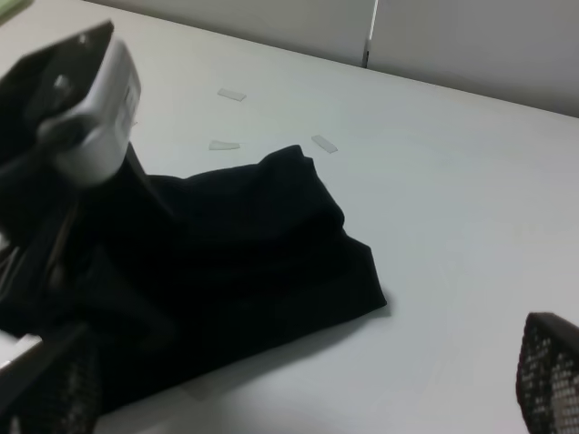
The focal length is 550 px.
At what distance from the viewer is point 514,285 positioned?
47.0 cm

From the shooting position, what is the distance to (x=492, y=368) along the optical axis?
16.38 inches

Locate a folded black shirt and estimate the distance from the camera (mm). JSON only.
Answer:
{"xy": [245, 245], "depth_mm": 442}

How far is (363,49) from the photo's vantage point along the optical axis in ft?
2.234

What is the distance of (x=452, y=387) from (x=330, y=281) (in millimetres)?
116

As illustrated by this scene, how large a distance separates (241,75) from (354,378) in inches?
15.38

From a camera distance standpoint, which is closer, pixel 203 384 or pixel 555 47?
pixel 203 384

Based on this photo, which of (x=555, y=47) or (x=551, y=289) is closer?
(x=551, y=289)

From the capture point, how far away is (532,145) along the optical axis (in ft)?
1.972

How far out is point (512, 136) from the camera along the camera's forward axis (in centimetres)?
60.9

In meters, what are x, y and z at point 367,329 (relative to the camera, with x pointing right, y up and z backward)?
(0.060, -0.088, -0.431)

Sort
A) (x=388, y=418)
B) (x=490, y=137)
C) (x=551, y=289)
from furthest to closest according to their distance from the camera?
(x=490, y=137), (x=551, y=289), (x=388, y=418)

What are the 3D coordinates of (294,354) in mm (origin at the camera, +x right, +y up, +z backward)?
(4, -102, -411)

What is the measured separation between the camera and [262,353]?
408 mm

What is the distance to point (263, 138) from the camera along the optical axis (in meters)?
0.576

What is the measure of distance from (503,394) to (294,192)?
226 millimetres

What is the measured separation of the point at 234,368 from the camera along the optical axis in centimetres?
39.8
